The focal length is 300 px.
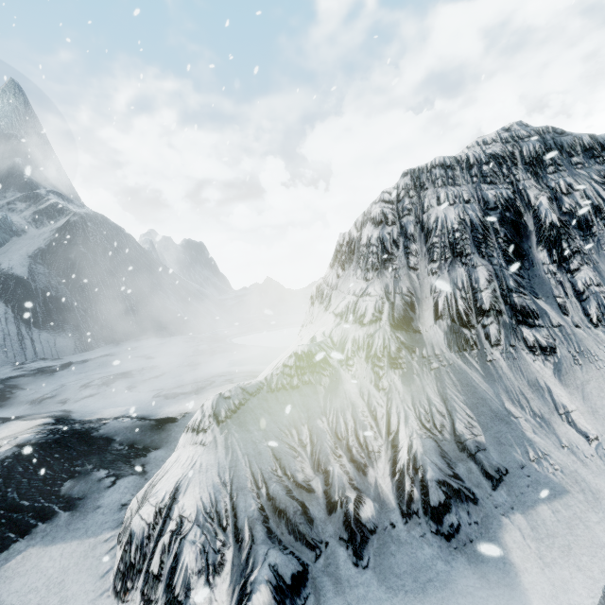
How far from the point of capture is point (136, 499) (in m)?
3.28

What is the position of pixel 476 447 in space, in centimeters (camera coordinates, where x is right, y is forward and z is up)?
(182, 315, -151)

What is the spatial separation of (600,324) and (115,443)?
7150 mm

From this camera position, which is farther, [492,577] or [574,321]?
[574,321]

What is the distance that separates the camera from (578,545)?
2.40 m

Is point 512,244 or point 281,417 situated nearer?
point 281,417

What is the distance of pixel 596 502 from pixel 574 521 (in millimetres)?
319

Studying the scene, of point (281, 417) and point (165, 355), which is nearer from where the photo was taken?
point (281, 417)

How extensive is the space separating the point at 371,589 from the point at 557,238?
17.4 feet

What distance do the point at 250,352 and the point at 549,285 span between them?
1040 centimetres

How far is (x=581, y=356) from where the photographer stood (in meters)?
3.80

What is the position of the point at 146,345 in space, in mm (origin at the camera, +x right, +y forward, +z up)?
(-8323, 16094, -2288)

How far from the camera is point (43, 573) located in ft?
9.31

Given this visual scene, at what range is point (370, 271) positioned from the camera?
5520 mm

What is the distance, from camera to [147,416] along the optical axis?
6.43 metres

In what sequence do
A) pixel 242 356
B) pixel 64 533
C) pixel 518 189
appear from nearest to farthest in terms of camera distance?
pixel 64 533
pixel 518 189
pixel 242 356

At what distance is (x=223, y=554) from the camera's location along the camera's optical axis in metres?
2.34

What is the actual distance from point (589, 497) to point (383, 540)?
1.89 m

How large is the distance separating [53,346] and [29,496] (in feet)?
53.9

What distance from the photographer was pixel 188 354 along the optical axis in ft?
41.8

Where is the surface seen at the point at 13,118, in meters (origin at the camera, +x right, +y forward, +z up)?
(-35.74, 37.44, 22.75)

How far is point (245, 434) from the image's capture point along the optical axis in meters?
3.44

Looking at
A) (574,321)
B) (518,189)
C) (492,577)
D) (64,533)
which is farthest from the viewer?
(518,189)
